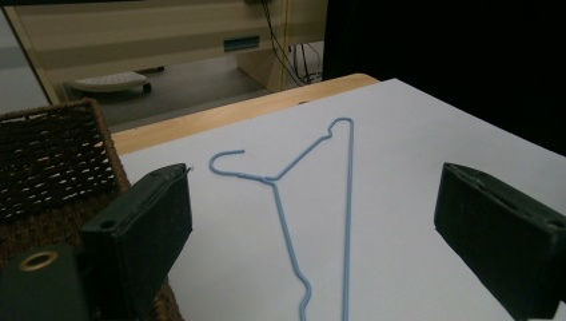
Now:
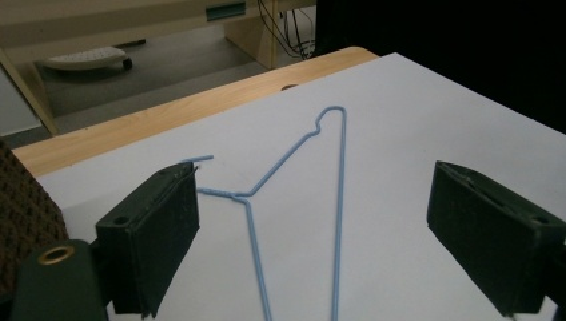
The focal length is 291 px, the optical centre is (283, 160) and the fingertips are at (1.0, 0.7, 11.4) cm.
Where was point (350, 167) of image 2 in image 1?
[358, 164]
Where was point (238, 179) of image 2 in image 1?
[266, 168]
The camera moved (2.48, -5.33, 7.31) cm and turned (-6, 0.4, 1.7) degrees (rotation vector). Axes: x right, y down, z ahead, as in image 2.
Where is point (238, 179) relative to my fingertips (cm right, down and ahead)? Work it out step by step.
In image 1: (266, 168)
Lens distortion: small
Corrected for the turn = (266, 168) rotated by (6, -0.4, -1.7) degrees = (264, 138)
Disparity in y = 138 - 179 = -41 px
Pixels from centre = 138 - 160 = -22 px
Depth = (focal length * move down - pixels from centre * move ahead) / disparity = (291 * (-5.33) - (-22) * 7.31) / (-41) = (-1551.03 - (-160.82)) / (-41) = -1390.21 / (-41) = 33.9 cm
Right of the camera = (x - centre x) * depth / focal length = (238 - 283) * 33.9 / 291 = -5.2 cm
Down from the camera = (y - centre y) * depth / focal length = (179 - 160) * 33.9 / 291 = 2.2 cm
From the fingertips = (right, down, depth) - fingertips = (-5.2, 2.2, 33.9) - (1.0, 0.7, 11.4) = (-6.2, 1.5, 22.5) cm
Would closing now pinch that exact spot? no
